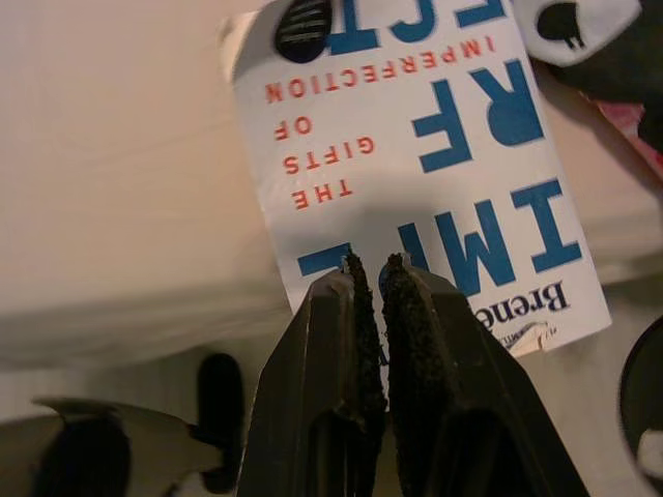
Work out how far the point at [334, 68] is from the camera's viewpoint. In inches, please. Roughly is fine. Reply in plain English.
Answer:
The z-distance from the camera to the point at [334, 68] is 7 inches.
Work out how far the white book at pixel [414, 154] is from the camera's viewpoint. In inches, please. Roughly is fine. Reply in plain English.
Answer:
The z-distance from the camera to the white book at pixel [414, 154] is 7 inches.
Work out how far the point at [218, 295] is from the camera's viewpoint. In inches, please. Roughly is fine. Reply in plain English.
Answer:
The z-distance from the camera to the point at [218, 295] is 8 inches.
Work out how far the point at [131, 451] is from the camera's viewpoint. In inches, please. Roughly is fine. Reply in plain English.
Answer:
The z-distance from the camera to the point at [131, 451] is 13 inches.
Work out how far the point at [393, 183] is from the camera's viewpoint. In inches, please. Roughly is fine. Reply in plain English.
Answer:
The z-distance from the camera to the point at [393, 183] is 7 inches.
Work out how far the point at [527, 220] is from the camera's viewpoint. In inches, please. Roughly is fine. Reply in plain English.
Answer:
The z-distance from the camera to the point at [527, 220] is 8 inches.
